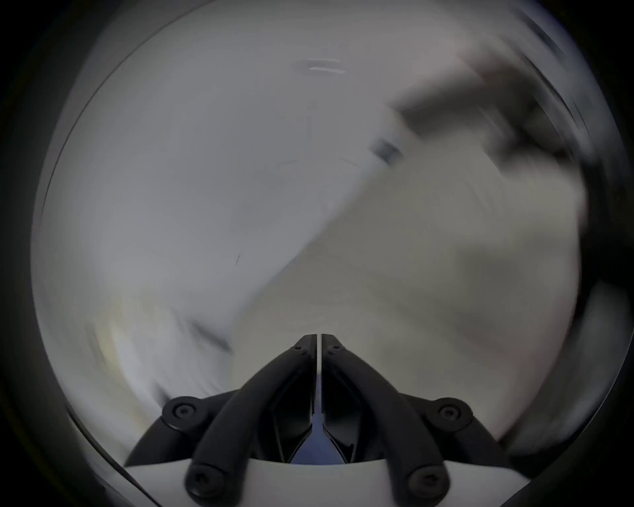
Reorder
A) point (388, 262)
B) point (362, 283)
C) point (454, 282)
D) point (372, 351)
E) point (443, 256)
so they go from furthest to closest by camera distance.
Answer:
point (362, 283) → point (388, 262) → point (372, 351) → point (443, 256) → point (454, 282)

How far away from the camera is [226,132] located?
74.3cm

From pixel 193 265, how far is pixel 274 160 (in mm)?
797

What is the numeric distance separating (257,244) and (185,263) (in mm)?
488

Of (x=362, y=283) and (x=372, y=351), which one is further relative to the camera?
(x=362, y=283)

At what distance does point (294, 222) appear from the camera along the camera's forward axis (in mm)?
1139

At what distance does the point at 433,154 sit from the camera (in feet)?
1.53

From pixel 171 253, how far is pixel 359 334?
3.760 ft

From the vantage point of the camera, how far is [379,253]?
499 mm

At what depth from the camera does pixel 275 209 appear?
1.06 meters

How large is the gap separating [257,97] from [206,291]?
116.7cm

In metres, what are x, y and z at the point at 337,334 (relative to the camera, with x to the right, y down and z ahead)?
(0.056, 0.225, 0.490)

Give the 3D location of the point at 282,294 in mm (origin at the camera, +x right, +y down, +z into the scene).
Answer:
(-200, 228, 1038)

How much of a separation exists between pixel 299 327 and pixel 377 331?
1.240ft

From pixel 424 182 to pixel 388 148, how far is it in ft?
1.37

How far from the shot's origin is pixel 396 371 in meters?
0.29

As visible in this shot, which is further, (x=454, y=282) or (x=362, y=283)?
(x=362, y=283)

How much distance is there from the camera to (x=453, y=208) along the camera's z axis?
0.35m

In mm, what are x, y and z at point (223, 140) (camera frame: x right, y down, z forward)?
(-474, -579, 760)

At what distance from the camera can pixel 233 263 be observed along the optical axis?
110.7cm

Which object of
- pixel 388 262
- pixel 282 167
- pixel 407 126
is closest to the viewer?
pixel 388 262

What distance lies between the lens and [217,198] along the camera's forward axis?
2.989 feet

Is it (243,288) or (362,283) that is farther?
(243,288)
